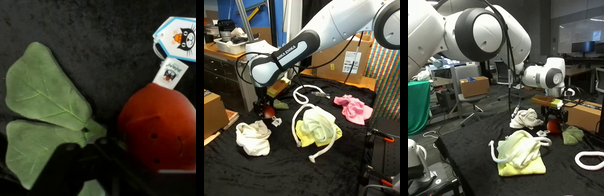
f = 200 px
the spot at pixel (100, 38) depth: 172 mm
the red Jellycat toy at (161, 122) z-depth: 128 mm
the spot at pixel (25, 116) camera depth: 183 mm
